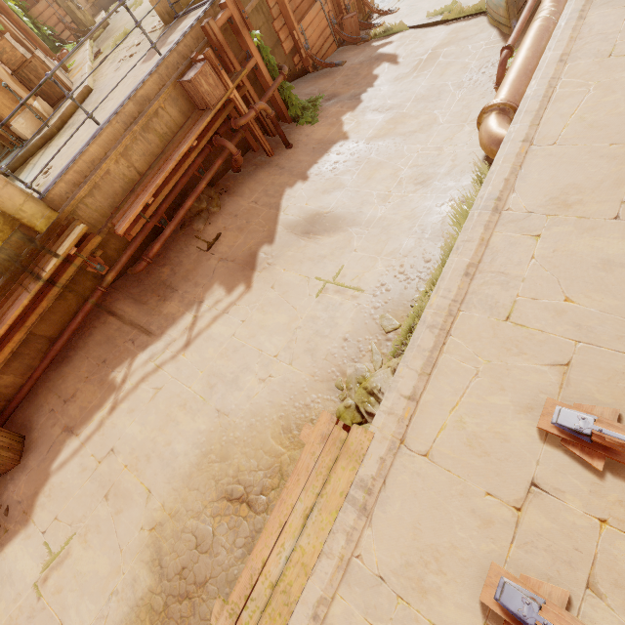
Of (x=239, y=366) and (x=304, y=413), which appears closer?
(x=304, y=413)

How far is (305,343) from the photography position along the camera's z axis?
16.8 ft

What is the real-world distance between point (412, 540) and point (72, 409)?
601 centimetres

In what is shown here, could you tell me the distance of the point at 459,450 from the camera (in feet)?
9.61

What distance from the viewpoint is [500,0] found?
7852 mm

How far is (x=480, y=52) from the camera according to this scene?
8.22 meters

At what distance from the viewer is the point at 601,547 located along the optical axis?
229cm

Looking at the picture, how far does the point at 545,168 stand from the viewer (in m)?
3.87

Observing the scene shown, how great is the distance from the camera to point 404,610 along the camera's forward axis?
2.59 metres

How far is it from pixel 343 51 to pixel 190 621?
615 inches

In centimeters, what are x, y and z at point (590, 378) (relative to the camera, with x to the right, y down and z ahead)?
(245, 58, 276)

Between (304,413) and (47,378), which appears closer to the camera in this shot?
(304,413)

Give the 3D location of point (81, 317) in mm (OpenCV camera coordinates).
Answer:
(-4781, 111, 6469)

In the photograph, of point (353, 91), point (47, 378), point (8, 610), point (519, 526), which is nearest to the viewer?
point (519, 526)

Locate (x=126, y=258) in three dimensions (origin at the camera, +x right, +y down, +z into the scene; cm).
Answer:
(-406, -118, 682)

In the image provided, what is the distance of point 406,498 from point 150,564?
342cm

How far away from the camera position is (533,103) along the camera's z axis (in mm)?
4348

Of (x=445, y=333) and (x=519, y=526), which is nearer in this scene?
(x=519, y=526)

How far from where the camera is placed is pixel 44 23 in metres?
14.1

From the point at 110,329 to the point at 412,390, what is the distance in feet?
20.2

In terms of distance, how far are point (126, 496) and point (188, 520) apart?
1.27 m

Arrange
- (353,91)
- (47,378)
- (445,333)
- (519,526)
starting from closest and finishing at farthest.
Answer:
(519,526) < (445,333) < (47,378) < (353,91)

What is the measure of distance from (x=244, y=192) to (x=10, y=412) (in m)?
6.69
